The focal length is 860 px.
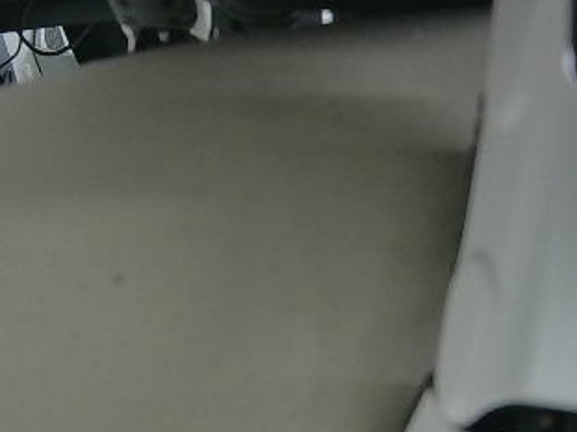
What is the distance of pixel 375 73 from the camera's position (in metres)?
0.13

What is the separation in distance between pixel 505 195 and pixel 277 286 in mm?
40

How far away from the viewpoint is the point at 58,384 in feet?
0.43

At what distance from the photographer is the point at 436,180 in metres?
0.13

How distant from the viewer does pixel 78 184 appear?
130 mm

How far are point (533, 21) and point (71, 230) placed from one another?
0.236ft

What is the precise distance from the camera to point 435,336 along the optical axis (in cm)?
13.2

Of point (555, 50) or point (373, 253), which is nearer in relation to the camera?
point (555, 50)

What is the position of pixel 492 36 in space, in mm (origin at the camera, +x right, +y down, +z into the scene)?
(25, -22, 105)

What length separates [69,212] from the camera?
12.9cm

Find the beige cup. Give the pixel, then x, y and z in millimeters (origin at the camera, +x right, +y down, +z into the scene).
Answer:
(177,292), at (-17, 11, 128)

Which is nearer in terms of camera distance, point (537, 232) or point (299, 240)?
point (537, 232)

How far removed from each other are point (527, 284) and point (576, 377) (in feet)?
0.04

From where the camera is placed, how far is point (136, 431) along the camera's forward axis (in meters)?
0.13

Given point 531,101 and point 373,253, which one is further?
point 373,253

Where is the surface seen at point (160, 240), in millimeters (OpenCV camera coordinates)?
(-19, 4, 128)

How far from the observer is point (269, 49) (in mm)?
141

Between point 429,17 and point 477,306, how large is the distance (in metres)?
0.05
